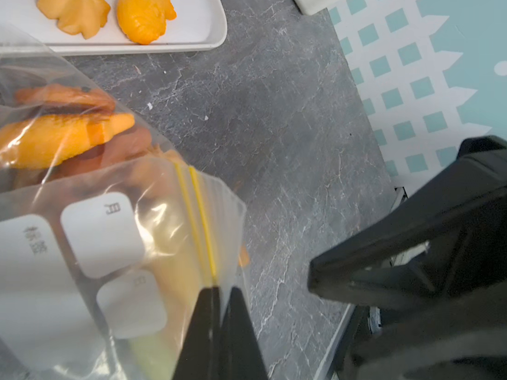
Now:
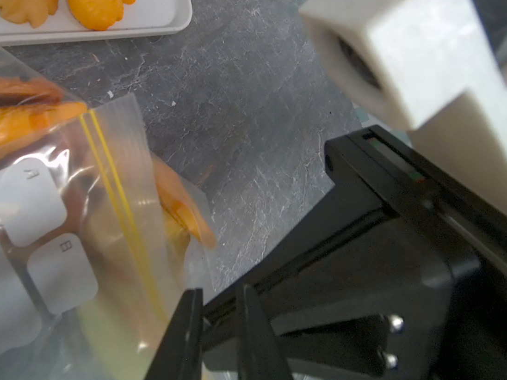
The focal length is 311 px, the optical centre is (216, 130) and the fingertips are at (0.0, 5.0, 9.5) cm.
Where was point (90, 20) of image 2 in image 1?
[137, 34]
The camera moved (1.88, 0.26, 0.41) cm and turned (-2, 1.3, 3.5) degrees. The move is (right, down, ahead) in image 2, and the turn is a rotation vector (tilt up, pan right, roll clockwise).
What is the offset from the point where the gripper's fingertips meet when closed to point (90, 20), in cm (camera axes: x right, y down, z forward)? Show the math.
Match in image 1: (137, 34)
Lens distortion: small
Corrected for the turn = (137, 34) rotated by (2, -1.3, -3.5) degrees = (122, 27)
Disparity in x = 122 - 90 = 32 px
Pixels from centre = 122 - 216 = -94 px
Depth = (focal length × move right - pixels from centre × move ahead) / disparity = (311 × 1.88 - (-94) × 0.41) / 32 = (584.68 - (-38.54)) / 32 = 623.22 / 32 = 19.5 cm
Right of the camera ≈ -7.9 cm
Down from the camera ≈ -6.5 cm
Offset = (right, down, depth) - fingertips = (-7.9, -6.5, 19.5) - (0.0, 5.0, 9.5) = (-7.9, -11.5, 10.0) cm
Would closing now pinch that exact spot? no
